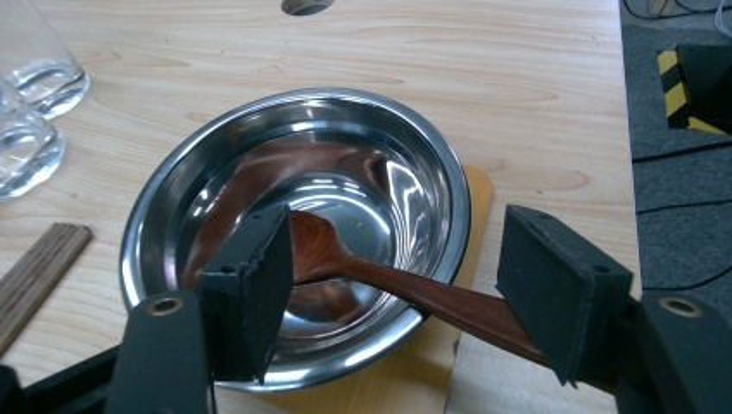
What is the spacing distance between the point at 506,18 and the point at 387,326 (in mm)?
267

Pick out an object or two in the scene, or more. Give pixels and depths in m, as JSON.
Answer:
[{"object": "steel bowl", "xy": [214, 173], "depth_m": 0.181}, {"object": "wooden spoon", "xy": [406, 287], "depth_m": 0.108}]

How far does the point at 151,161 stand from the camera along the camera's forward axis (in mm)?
243

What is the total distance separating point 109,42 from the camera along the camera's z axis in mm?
337

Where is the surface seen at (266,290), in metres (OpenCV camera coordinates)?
(-0.021, 0.018, 0.080)

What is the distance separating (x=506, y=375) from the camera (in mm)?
149

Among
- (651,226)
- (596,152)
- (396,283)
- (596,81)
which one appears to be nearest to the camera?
(396,283)

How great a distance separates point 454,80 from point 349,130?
0.351ft

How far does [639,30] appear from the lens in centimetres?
119.0

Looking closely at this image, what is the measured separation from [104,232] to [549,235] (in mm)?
232

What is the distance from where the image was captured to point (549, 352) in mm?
78

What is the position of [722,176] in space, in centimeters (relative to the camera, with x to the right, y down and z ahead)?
(83.4, -7.0, 86.8)

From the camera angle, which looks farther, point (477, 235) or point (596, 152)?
point (596, 152)

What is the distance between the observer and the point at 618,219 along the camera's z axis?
18.0cm

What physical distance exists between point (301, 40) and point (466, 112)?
0.15 metres

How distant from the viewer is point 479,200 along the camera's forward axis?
7.57 inches

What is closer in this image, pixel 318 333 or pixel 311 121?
pixel 318 333

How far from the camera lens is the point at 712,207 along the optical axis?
829 millimetres
